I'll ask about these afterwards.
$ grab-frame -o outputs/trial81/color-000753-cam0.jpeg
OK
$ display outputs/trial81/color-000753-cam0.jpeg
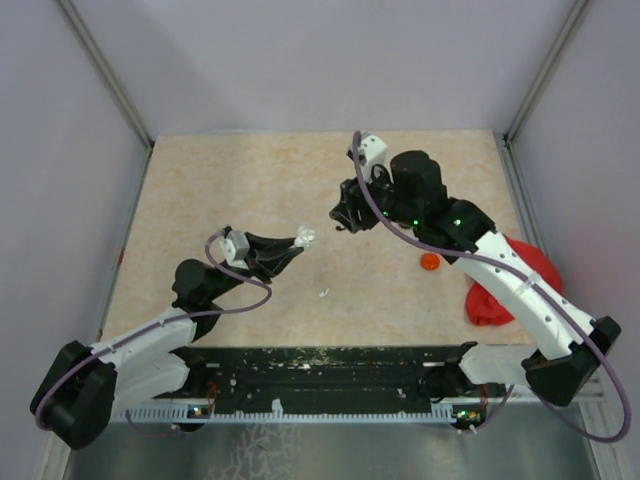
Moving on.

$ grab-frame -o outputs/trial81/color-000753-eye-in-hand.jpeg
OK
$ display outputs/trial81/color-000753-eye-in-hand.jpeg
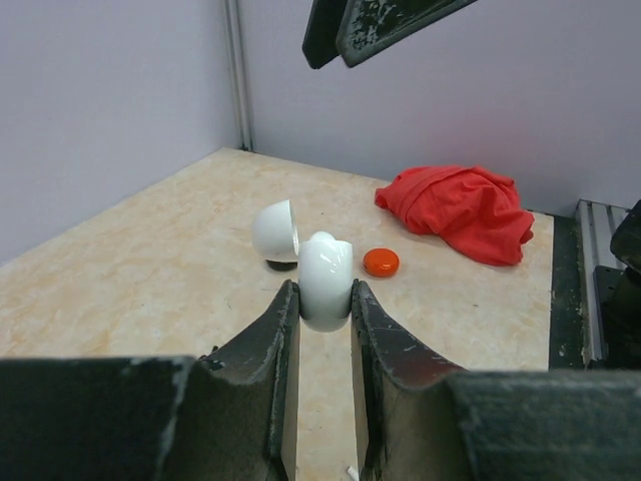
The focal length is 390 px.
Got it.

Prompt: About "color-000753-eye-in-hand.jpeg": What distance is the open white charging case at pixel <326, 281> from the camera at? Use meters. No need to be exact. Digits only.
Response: 0.13

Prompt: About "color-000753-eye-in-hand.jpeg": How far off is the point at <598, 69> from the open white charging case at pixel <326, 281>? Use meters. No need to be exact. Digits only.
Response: 0.68

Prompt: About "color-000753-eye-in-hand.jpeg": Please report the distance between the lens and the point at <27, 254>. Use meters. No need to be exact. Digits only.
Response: 0.57

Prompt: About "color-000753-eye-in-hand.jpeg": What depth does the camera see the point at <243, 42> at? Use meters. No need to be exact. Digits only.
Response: 0.84

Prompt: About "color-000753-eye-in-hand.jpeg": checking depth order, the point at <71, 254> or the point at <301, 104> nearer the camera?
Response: point at <71, 254>

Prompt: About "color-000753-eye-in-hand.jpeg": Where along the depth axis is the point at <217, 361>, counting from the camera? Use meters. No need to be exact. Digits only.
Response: 0.08

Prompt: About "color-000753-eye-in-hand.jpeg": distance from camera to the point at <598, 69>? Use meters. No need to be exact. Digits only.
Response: 0.59

